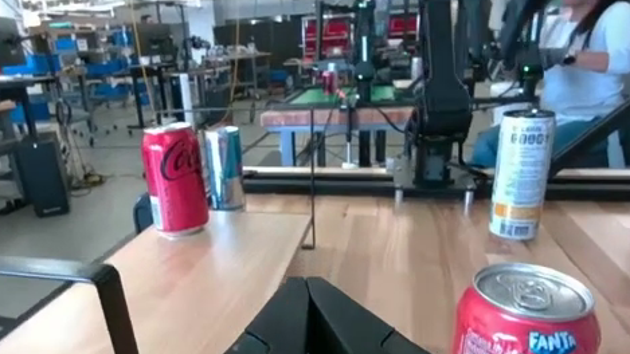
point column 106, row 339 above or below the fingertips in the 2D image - below
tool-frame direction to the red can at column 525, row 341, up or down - down
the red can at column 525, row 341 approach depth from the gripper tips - 7 centimetres
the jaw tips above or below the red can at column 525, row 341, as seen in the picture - above
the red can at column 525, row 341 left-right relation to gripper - right
